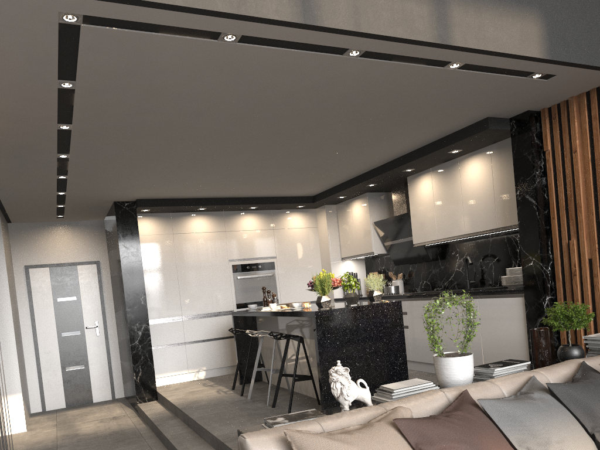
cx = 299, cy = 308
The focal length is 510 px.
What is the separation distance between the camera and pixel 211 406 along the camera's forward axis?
5.27m

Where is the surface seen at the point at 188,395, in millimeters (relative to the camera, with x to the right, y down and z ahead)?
(-1308, 1016, 6010)

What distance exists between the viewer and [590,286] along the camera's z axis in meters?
4.11

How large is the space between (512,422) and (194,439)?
10.1ft

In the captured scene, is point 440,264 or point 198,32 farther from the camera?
point 440,264

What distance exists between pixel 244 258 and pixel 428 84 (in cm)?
430

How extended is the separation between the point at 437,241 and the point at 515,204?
111cm

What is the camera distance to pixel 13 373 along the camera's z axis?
6001mm

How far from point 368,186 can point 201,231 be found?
7.80 feet

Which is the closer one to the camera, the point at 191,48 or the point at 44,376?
the point at 191,48

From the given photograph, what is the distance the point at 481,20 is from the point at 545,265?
215 centimetres

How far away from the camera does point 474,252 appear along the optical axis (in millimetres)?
5836

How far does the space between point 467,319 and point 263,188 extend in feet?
13.7

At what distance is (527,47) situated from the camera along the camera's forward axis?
10.4 ft

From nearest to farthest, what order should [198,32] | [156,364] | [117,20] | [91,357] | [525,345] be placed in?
1. [117,20]
2. [198,32]
3. [525,345]
4. [156,364]
5. [91,357]

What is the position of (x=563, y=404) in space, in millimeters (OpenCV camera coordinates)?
(1190, 433, 2313)

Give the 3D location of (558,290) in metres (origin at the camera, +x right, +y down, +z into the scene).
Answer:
(2.20, -0.15, 4.36)

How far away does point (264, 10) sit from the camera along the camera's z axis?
7.96 feet

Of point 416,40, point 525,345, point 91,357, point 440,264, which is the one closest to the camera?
point 416,40

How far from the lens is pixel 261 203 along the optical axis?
276 inches

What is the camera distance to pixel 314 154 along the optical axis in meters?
5.05

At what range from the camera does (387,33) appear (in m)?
2.73

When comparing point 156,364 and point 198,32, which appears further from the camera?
point 156,364
